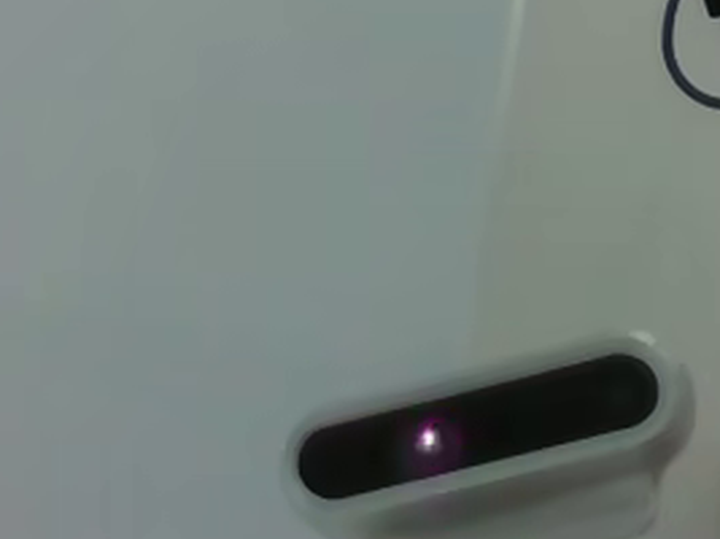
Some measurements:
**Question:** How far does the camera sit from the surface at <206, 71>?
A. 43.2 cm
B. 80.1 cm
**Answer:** B

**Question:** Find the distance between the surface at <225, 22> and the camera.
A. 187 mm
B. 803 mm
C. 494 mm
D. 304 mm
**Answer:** B

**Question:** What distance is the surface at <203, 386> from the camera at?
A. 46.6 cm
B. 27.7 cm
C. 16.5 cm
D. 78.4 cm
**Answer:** D

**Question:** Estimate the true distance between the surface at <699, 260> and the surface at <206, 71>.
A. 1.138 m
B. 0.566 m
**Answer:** A

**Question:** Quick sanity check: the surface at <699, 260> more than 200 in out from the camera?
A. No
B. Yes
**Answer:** A

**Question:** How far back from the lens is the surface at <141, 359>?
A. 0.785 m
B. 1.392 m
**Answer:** A

